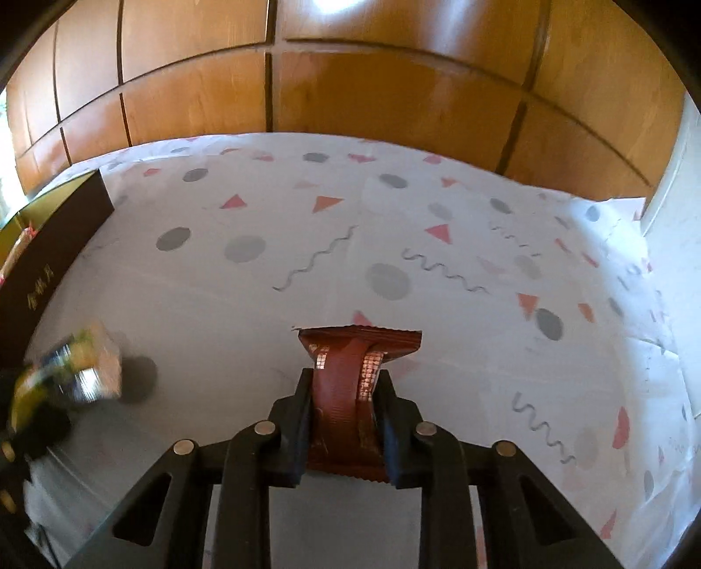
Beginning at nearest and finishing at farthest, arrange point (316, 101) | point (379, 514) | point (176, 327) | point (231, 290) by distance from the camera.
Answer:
point (379, 514) < point (176, 327) < point (231, 290) < point (316, 101)

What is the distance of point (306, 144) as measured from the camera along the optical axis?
12.41 inches

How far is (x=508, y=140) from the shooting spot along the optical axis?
0.991 feet

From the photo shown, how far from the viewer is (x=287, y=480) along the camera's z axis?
6.3 centimetres

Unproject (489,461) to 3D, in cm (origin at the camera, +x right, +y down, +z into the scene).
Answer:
(4.5, 4.8, 6.4)

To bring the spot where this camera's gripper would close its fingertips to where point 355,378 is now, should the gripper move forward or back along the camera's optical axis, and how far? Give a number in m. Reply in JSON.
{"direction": "back", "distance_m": 0.039}

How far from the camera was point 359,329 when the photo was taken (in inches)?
4.00

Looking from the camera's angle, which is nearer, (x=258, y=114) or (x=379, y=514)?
(x=379, y=514)

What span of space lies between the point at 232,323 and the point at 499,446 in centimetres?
13.7

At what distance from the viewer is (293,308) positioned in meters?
0.15

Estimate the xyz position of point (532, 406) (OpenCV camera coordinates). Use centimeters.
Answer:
(11.1, 6.0, 12.2)

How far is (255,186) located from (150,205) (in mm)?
112

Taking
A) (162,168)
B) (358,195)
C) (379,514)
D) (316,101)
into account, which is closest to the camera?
(379,514)

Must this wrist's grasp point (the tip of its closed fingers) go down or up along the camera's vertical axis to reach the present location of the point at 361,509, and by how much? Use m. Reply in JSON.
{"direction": "down", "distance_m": 0.048}

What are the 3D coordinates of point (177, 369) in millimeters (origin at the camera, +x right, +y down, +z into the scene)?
(-86, 33, 117)

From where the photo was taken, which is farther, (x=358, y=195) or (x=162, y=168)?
(x=162, y=168)

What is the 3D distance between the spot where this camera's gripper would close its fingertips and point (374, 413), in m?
0.04

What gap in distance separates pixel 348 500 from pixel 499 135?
468 mm

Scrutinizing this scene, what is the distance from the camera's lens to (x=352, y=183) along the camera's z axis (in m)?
0.25

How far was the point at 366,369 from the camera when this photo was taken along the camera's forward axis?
0.298 feet

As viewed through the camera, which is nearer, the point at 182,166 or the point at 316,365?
the point at 316,365

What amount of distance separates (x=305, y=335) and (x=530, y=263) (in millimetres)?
222

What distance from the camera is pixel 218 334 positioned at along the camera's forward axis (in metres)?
0.13

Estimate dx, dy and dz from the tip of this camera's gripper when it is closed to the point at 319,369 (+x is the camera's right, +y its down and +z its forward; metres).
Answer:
(-0.010, -0.013, -0.033)

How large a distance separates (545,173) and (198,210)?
0.50 metres

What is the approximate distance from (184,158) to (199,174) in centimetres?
8.3

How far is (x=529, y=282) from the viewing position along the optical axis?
7.51 inches
